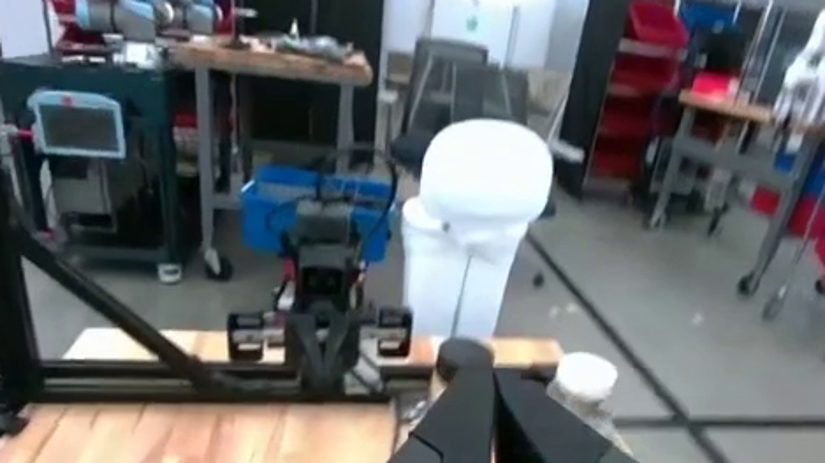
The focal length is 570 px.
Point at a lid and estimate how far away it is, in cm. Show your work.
Location: (586, 375)
Edges: (558, 369), (613, 383)
Size in the image = sqrt((613 - 558)**2 + (383 - 369)**2) = 57 px
True size ~ 4.2 cm
Depth = focal length * true size / size in the image = 570 * 4.2 / 57 = 42.0 cm
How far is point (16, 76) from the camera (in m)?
2.184
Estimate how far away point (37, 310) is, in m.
2.211
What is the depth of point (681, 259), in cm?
376.3
